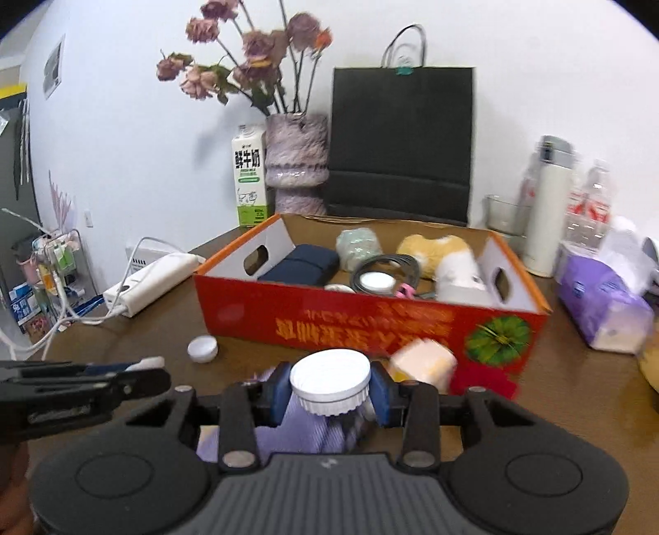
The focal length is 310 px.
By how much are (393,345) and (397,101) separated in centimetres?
39.8

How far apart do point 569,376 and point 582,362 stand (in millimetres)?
38

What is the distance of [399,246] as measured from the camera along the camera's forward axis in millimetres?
406

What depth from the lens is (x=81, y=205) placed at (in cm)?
111.6

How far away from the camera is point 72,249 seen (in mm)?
1192

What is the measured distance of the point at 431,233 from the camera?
407 millimetres

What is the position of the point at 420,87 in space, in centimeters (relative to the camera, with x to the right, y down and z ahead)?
(14.1, -33.3, 39.0)

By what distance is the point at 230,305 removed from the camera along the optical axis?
27.2 centimetres

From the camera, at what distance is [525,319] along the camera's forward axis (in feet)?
0.684

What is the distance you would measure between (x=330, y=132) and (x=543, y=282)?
18.32 inches

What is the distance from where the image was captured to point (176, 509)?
0.123 feet

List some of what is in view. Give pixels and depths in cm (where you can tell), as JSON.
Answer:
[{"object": "white power strip", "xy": [153, 280], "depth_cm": 36.2}, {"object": "milk carton", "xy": [249, 181], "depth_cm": 59.8}, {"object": "plush toy", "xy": [437, 251], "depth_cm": 37.3}, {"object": "purple tissue pack", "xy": [601, 301]}, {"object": "navy case", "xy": [305, 264], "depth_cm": 37.9}, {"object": "white ribbed jar lid", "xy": [330, 383], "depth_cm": 11.2}]

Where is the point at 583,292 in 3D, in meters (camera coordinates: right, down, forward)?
(0.305, -0.004, 0.278)

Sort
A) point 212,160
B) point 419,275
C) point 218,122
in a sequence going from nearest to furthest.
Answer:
point 419,275
point 218,122
point 212,160

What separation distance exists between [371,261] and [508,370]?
0.223 metres

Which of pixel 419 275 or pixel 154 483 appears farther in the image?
pixel 419 275

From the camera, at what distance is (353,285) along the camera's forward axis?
0.366 m

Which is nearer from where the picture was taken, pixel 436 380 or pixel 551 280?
pixel 436 380
